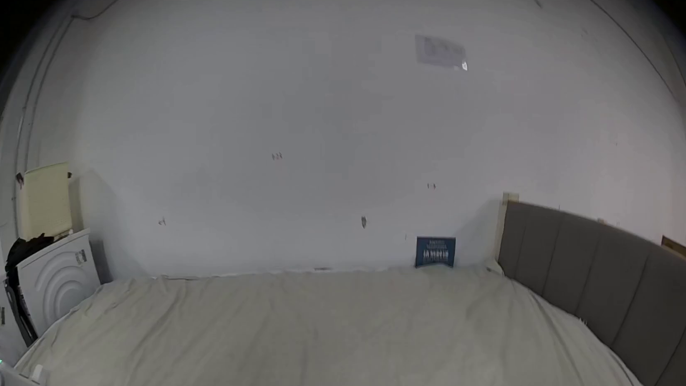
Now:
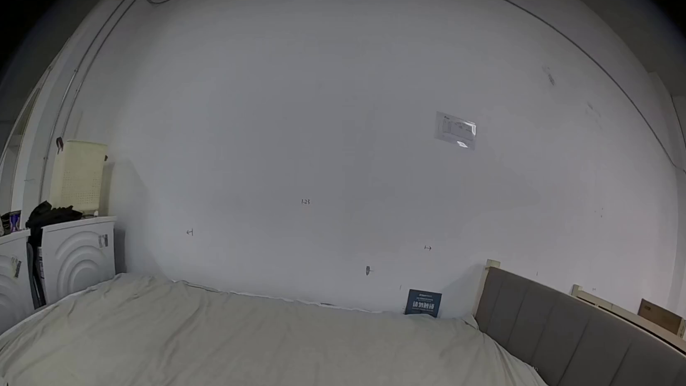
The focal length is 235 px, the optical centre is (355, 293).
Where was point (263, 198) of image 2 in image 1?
[229, 164]
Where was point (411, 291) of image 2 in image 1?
[419, 239]
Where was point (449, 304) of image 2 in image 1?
[465, 249]
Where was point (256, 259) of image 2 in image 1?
[235, 233]
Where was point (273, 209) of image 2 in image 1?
[242, 173]
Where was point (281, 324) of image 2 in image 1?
[264, 302]
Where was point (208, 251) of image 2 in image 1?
[184, 236]
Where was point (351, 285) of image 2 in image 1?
[347, 242]
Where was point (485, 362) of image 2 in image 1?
[522, 318]
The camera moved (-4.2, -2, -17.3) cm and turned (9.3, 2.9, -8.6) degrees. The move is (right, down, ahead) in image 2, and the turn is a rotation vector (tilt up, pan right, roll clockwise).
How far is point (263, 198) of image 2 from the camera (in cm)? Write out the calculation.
In image 1: (229, 164)
Lens distortion: too large to triangulate
Depth by eye ≈ 101.1 cm
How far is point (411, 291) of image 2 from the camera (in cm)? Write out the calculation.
In image 1: (419, 239)
Lens distortion: small
Without the rotation = (419, 239) rotated by (-9.3, -2.9, 8.6) degrees = (410, 287)
Parallax in y = 287 - 291 = -4 px, too small to triangulate
Depth by eye ≈ 115.2 cm
